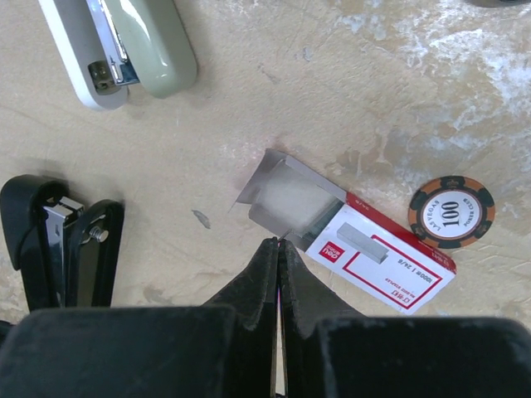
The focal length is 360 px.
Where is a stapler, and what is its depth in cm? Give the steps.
Pixel: (120, 37)
Edge pixels: (64, 63), (179, 19)
Apparent span = √((179 − 64)² + (63 − 19)²) = 123 px
Physical span ≈ 5.3 cm
Distance from the camera = focal length × physical span / apparent span = 360 × 5.3 / 123 = 15.5 cm
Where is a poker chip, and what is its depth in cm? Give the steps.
Pixel: (452, 205)
Edge pixels: (408, 212), (494, 212)
Apparent span = 494 − 408 = 86 px
Physical span ≈ 4.0 cm
Distance from the camera = focal length × physical span / apparent span = 360 × 4.0 / 86 = 16.7 cm
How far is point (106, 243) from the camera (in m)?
0.218
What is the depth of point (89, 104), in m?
0.161
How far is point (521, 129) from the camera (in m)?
0.156
